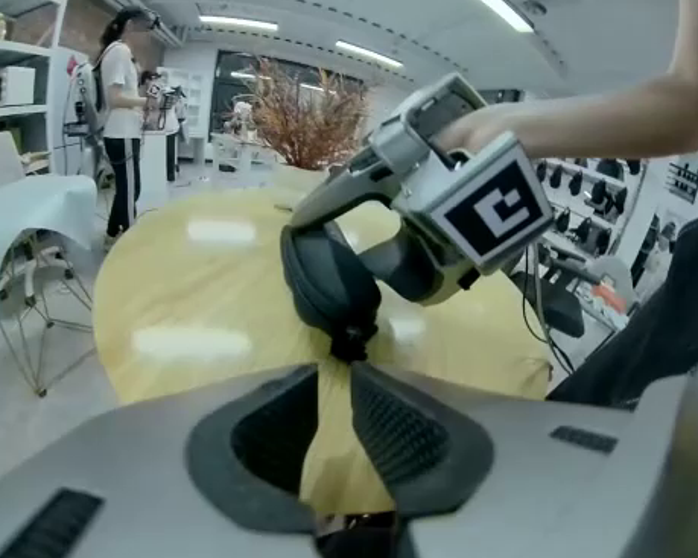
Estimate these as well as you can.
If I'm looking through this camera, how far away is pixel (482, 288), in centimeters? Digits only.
32.3
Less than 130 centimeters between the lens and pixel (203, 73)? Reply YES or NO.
NO
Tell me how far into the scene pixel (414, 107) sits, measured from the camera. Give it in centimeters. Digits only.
13.1
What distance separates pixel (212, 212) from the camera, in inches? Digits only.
12.6
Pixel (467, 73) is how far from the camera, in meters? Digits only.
2.946
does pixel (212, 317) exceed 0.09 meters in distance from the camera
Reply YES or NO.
YES
